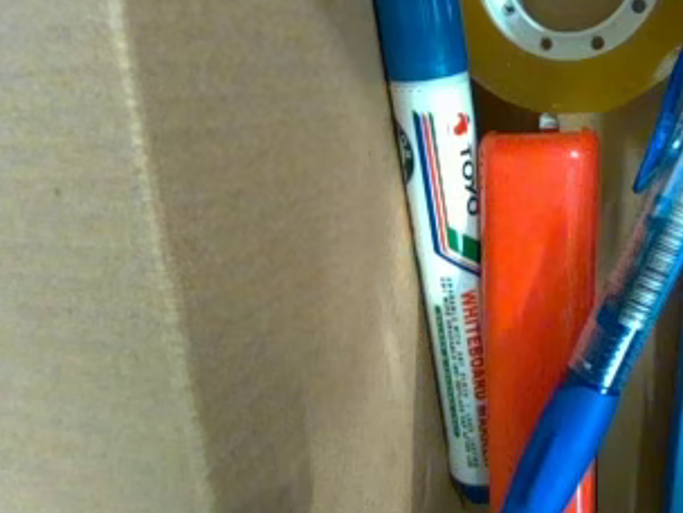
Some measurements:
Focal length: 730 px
<question>How much more distant from the viewpoint is the spot at pixel (x=562, y=259) than the spot at pixel (x=41, y=372) in centimeters? Round it.</question>
<answer>Approximately 3 centimeters</answer>
<question>Estimate the distance between the camera and the spot at pixel (x=670, y=230). Report lengths in centimeters. Round it.</question>
<answer>Approximately 11 centimeters</answer>
<question>Compute the depth of the spot at pixel (x=308, y=498) in camera coordinates. Report lengths in centimeters. Round it.</question>
<answer>Approximately 11 centimeters</answer>
<question>Distance from camera to the spot at pixel (x=452, y=61): does it exceed 30 centimeters? Return a boolean.</question>
<answer>False</answer>
<question>Judging from the image, how far is the spot at pixel (x=374, y=325) from the spot at pixel (x=41, y=372) in centimeters? Round it.</question>
<answer>Approximately 5 centimeters</answer>
<question>What depth would a depth sensor at the camera report for the spot at pixel (x=427, y=484) in centimeters? Round it.</question>
<answer>Approximately 15 centimeters</answer>
<question>Estimate the camera's range to the spot at pixel (x=374, y=325). Report lengths in centimeters. Round it.</question>
<answer>Approximately 13 centimeters</answer>
